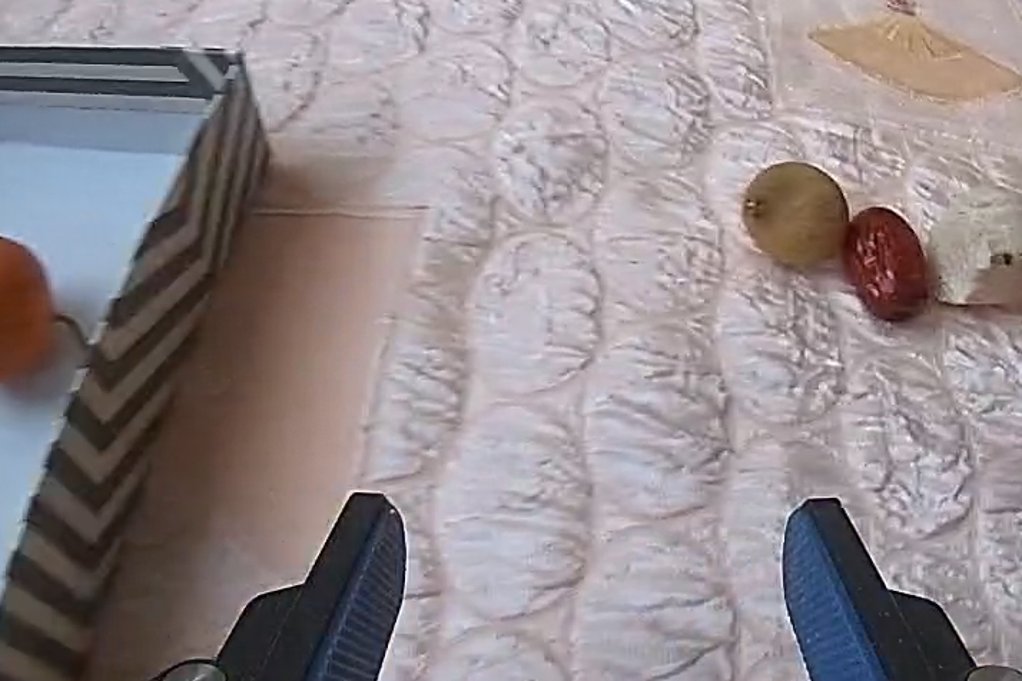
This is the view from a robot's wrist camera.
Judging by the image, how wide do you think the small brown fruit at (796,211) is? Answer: 2.5cm.
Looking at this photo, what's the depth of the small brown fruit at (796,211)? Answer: 19.6cm.
